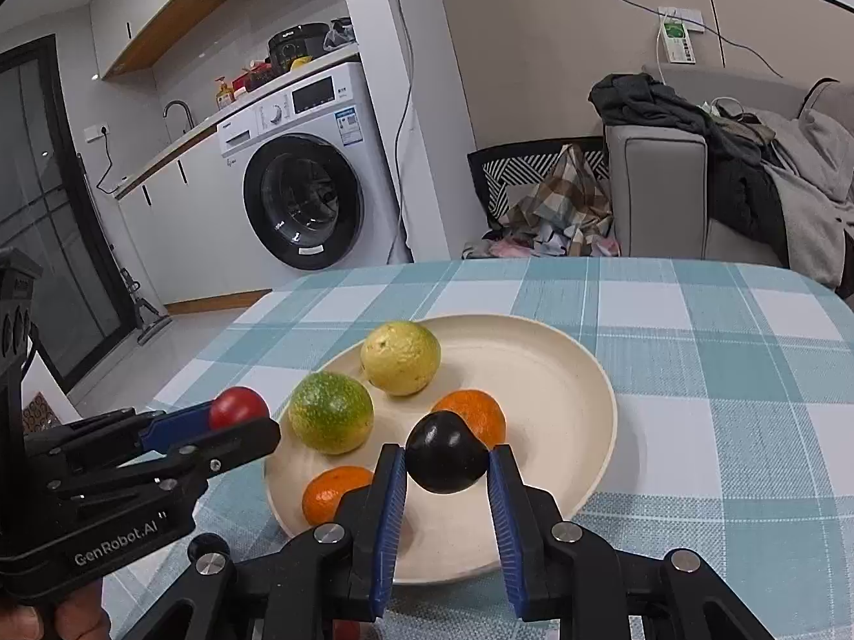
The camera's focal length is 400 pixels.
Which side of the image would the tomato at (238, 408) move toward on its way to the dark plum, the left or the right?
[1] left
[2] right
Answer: [2]
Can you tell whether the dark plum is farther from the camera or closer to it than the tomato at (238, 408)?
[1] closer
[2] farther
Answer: [1]
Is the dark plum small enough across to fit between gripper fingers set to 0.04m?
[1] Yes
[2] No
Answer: [1]
